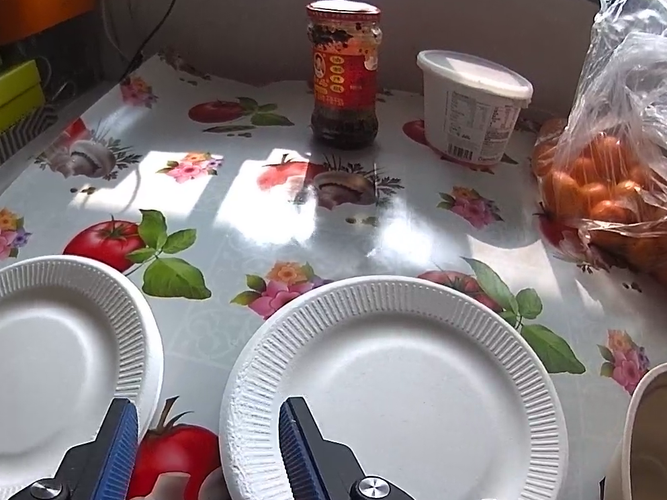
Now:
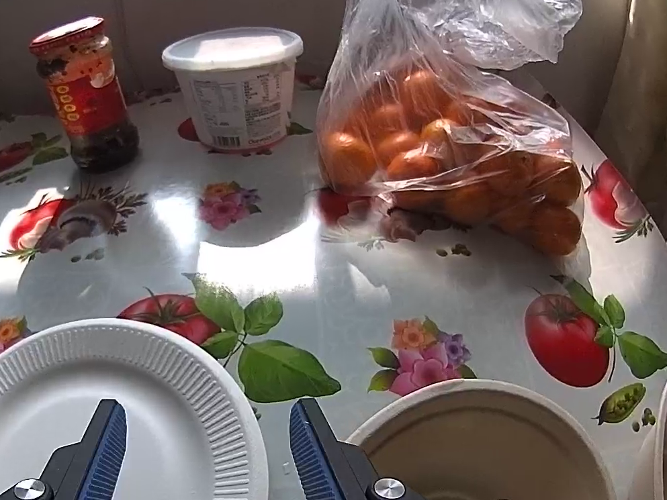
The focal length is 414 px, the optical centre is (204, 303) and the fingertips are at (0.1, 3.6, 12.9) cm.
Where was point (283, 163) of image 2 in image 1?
[507, 184]
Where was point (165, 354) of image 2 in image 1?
[478, 319]
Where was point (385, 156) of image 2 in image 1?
[592, 199]
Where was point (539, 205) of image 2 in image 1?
out of view
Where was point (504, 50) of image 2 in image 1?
out of view
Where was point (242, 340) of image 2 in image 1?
[520, 321]
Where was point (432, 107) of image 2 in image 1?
[622, 169]
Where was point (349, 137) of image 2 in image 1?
[569, 177]
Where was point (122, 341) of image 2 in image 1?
[439, 302]
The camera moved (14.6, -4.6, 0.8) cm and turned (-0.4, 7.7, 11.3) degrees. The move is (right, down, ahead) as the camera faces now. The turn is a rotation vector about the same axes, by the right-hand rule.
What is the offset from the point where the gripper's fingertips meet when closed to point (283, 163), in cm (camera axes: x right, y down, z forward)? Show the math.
Match in image 1: (507, 184)
Lens distortion: too large to triangulate
Depth by eye ≈ 32.0 cm
Right of the camera ≈ 6.5 cm
Down from the camera ≈ -11.4 cm
From the fingertips = (right, down, depth) - fingertips = (6.5, -11.4, 32.0) - (0.1, 3.6, 12.9) = (6.4, -15.0, 19.1) cm
Would the fingertips close on that exact spot? no
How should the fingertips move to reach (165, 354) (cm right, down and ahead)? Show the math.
Match in image 1: (478, 319)
Lens distortion: too large to triangulate
Depth by eye ≈ 20.8 cm
Right of the camera = (x - centre x) * depth / focal length = (165 - 204) * 20.8 / 414 = -2.0 cm
Down from the camera = (y - centre y) * depth / focal length = (354 - 303) * 20.8 / 414 = 2.6 cm
From the fingertips = (right, down, depth) - fingertips = (-2.0, 2.6, 20.8) - (0.1, 3.6, 12.9) = (-2.1, -1.0, 7.9) cm
Would the fingertips close on that exact spot? no
